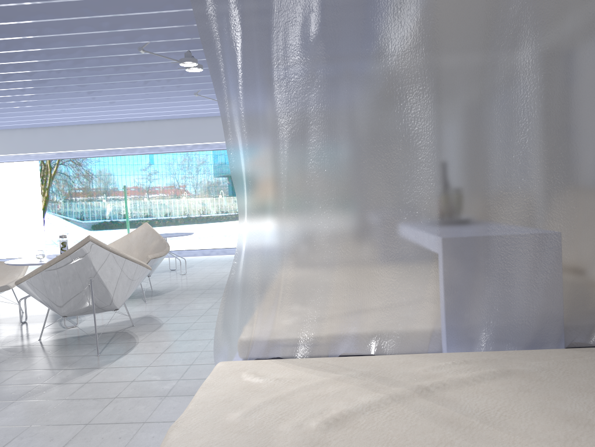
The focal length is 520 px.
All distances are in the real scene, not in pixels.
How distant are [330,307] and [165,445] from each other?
80 centimetres

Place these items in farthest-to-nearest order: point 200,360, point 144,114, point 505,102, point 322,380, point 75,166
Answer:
point 75,166 → point 144,114 → point 200,360 → point 505,102 → point 322,380

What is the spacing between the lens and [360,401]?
48.6 inches

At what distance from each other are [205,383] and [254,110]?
0.89m

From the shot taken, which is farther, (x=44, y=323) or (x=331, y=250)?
(x=44, y=323)

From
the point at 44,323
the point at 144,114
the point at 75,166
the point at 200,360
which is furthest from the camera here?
the point at 75,166

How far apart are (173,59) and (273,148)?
359 cm

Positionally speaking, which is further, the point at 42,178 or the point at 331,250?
the point at 42,178

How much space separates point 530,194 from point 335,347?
33.2 inches

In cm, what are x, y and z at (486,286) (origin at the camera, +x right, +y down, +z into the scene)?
(66, 22, 181)

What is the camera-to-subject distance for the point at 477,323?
1.80 meters

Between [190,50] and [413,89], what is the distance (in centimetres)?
391

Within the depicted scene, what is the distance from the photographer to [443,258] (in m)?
1.73

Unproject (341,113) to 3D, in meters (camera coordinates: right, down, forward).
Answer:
(0.15, -0.37, 1.75)

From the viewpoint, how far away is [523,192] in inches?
69.2

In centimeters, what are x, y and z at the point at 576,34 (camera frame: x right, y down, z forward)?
(92, -62, 171)

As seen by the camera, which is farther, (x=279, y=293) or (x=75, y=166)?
(x=75, y=166)

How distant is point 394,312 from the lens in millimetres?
1806

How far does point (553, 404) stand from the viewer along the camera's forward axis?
1204 mm

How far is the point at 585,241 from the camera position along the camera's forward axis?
68.4 inches

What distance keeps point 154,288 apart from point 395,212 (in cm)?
453

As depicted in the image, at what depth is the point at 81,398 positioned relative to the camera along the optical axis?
2510 millimetres

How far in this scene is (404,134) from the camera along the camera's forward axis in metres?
1.76
